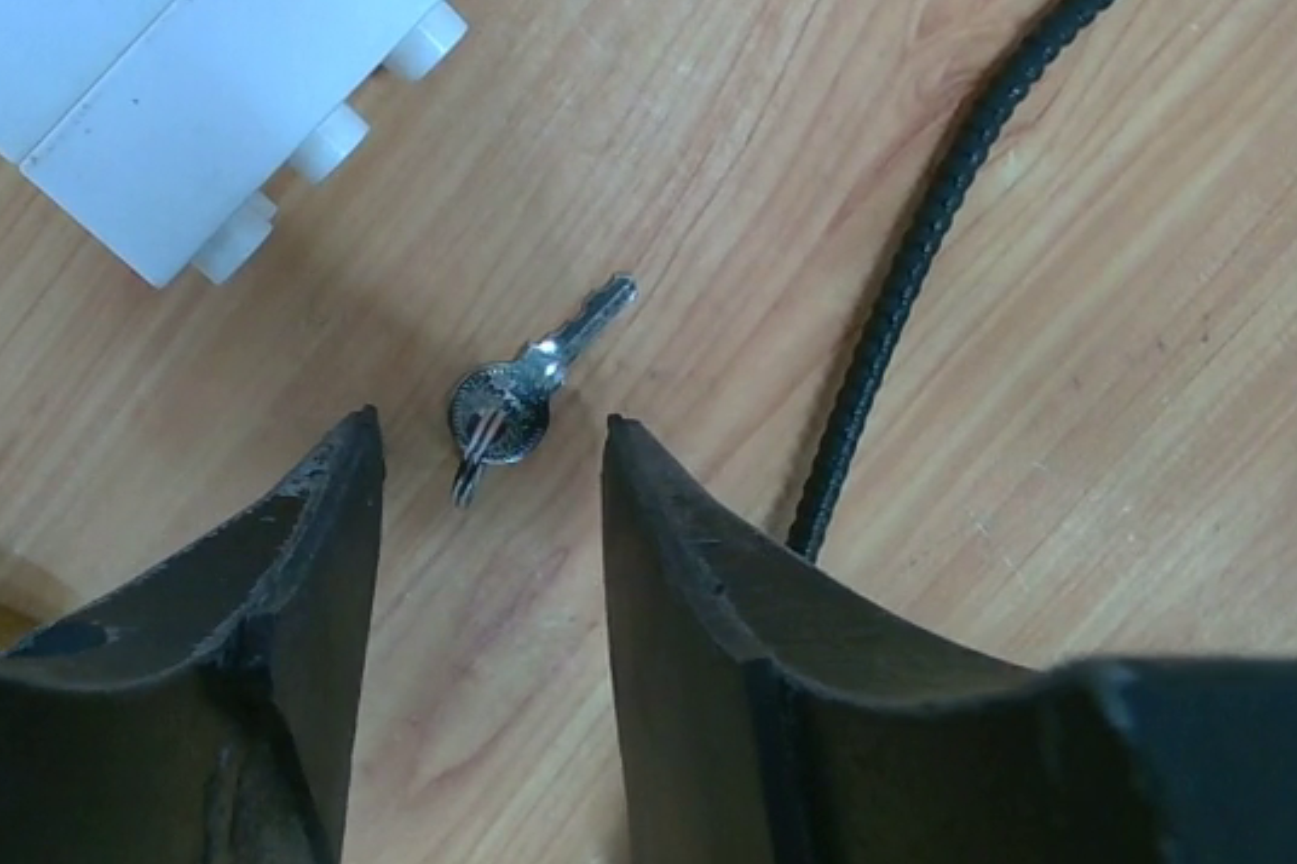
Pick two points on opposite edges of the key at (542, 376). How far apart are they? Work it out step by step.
Real span ≈ 3.3 cm
Opposite edges: (458, 447), (633, 301)
Apparent span = √((633 - 458)² + (447 - 301)²) = 228 px
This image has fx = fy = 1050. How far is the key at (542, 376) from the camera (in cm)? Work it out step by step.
Depth = focal length · real span / apparent span = 1050 · 3.3 / 228 = 15.2 cm
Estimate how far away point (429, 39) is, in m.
0.113
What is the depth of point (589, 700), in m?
0.170
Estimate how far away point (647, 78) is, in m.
0.148
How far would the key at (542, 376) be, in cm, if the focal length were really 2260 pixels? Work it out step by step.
Depth = focal length · real span / apparent span = 2260 · 3.3 / 228 = 32.7 cm
